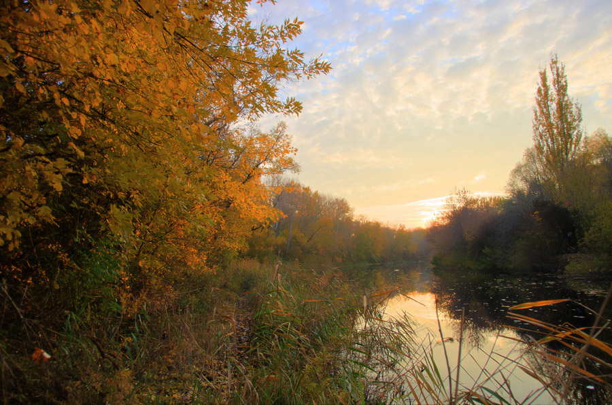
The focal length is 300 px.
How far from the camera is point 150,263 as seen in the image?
484 cm

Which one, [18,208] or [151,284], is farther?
[151,284]

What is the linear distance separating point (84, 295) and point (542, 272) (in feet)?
84.7

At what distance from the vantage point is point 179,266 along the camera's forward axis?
6.26m

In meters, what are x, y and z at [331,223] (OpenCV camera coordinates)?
(3.15, 2.64, 37.44)

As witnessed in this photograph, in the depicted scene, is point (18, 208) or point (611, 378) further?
point (611, 378)

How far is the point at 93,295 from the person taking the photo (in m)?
3.82

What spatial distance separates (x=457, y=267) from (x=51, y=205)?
32.6 meters

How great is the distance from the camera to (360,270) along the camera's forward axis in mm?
24969

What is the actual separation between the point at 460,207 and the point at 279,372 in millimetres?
34254

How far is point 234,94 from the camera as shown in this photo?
3141 millimetres

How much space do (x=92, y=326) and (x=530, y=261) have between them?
2592 cm

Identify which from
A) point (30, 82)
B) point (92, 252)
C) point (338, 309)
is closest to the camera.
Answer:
point (30, 82)

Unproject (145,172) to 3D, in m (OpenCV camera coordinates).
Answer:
(-1.42, -0.26, 2.68)

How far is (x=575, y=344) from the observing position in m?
6.96

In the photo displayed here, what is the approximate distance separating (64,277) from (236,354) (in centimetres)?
232

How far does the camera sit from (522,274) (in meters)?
21.2

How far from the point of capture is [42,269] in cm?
331

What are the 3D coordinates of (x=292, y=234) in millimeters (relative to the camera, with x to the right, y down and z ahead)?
(-1346, 3209, 30781)

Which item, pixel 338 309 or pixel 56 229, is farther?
pixel 338 309

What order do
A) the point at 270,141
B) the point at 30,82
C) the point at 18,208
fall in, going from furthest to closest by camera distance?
1. the point at 270,141
2. the point at 30,82
3. the point at 18,208

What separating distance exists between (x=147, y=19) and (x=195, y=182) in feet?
6.69

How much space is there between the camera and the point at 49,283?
127 inches
